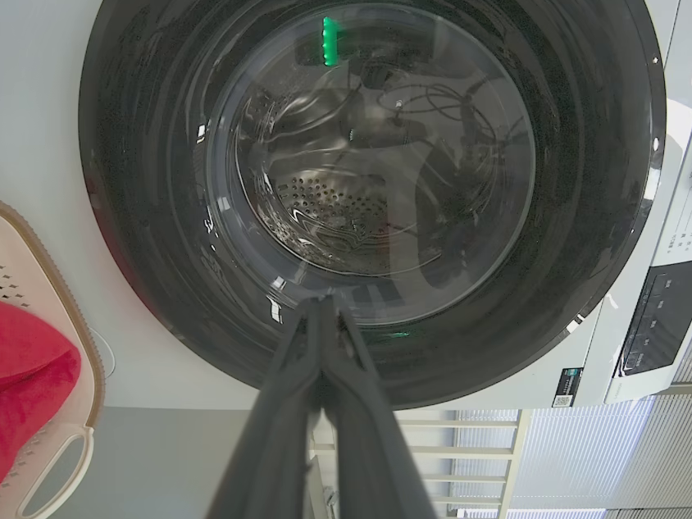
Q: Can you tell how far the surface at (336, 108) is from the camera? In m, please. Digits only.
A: 0.339
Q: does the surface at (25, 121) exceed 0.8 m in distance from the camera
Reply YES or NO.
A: NO
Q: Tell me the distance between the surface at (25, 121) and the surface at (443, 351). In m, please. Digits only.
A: 0.441
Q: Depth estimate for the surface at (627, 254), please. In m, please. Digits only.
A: 0.327
